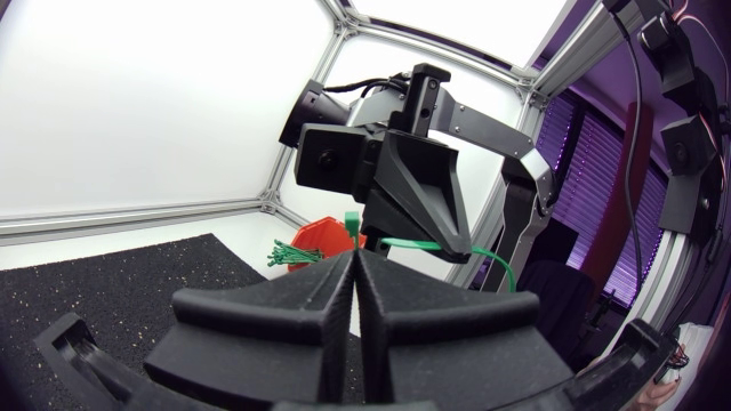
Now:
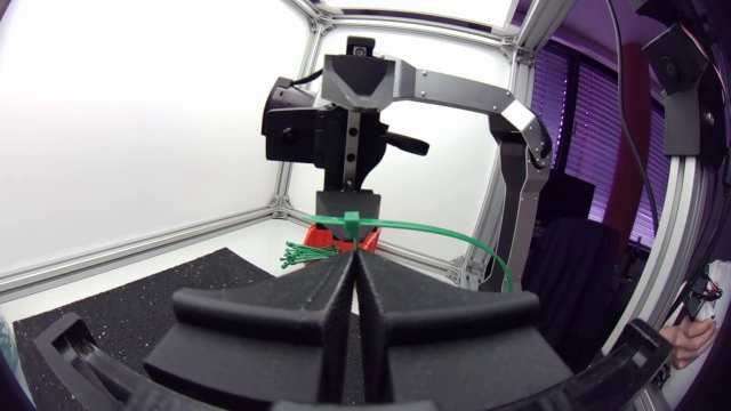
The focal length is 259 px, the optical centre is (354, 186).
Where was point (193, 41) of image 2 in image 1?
[220, 18]
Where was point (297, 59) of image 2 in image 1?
[315, 59]
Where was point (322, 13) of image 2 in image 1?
[350, 17]
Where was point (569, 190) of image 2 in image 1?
[553, 234]
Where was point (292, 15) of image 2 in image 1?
[321, 14]
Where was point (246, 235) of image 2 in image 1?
[232, 224]
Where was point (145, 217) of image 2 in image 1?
[135, 187]
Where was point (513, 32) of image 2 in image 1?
[531, 75]
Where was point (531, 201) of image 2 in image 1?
[526, 245]
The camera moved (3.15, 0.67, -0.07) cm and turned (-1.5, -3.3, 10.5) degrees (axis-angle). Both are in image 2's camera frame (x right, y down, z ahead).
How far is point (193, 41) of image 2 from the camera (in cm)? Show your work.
Same point in image 1: (220, 18)
Lens distortion: too large to triangulate
Depth by eye ≈ 45.4 cm
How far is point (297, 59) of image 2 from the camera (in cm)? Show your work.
Same point in image 1: (315, 59)
Lens distortion: too large to triangulate
Depth by eye ≈ 84.5 cm
